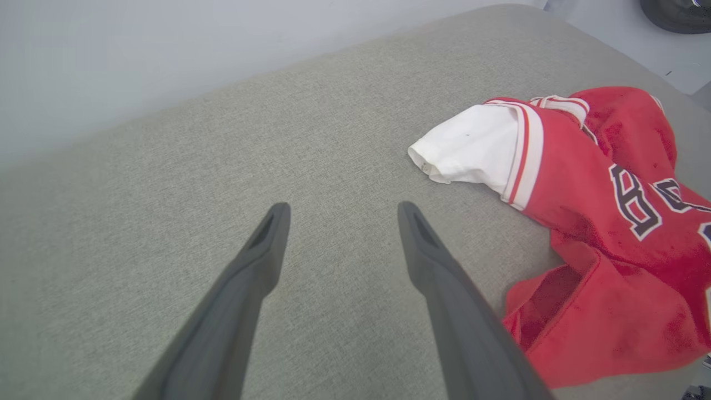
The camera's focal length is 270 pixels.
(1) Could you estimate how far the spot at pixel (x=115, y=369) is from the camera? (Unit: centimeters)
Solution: 16.6cm
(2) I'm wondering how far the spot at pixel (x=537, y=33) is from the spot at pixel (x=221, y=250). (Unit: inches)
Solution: 20.8in
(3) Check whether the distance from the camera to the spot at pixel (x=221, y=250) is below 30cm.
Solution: yes
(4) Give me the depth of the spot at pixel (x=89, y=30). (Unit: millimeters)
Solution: 339mm
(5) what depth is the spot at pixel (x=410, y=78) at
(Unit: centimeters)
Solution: 33.2cm
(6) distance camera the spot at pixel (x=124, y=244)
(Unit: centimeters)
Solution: 21.2cm
